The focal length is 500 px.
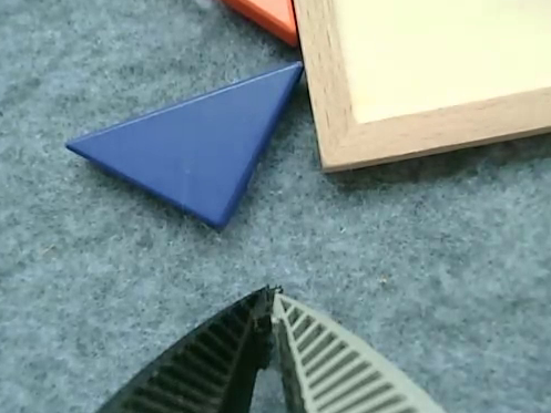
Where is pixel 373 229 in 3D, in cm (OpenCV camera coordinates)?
(2.6, 0.6, 13.2)

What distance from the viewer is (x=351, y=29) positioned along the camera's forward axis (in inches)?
5.32

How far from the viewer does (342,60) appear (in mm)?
130

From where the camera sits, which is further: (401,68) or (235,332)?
(401,68)

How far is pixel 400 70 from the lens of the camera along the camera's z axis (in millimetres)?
133

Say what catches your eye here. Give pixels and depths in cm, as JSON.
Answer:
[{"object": "dark blue triangle", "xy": [192, 151], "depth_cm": 12.9}]

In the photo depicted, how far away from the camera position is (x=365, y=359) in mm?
97

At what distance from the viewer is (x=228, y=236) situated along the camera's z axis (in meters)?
0.136

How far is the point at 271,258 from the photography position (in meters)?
0.135

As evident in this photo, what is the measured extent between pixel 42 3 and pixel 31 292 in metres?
0.083

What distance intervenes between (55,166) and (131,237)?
0.030 m

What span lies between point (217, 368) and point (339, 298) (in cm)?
4.4

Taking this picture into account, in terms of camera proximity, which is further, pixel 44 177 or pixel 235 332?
pixel 44 177

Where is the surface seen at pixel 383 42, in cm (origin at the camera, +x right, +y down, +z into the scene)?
(2.8, -4.3, 13.4)

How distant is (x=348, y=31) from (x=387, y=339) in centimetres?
8.2

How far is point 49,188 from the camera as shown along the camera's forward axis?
0.144m

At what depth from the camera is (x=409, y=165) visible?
0.133 m
